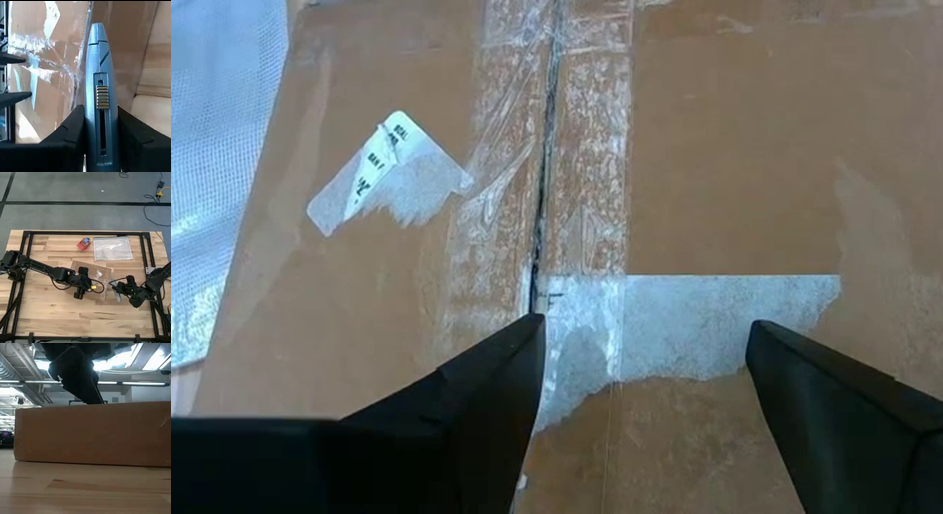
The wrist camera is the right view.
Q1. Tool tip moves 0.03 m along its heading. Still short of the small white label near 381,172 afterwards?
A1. yes

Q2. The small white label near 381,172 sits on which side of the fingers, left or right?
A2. That's left.

